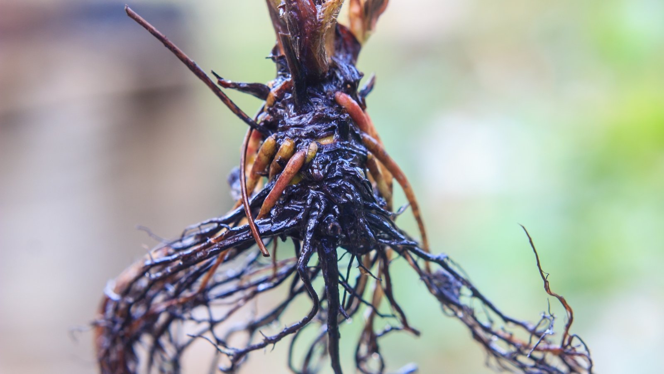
camera to the thin woody twig at (x=195, y=70) distance pls
[cm] -> 12.0 cm.
Can you measure the point at (x=281, y=197) to the thin woody twig at (x=195, y=70) in cm? -> 3.2 cm.
Depth-wise, the point at (x=336, y=130) or the point at (x=180, y=303): which comes first? -> The point at (x=336, y=130).
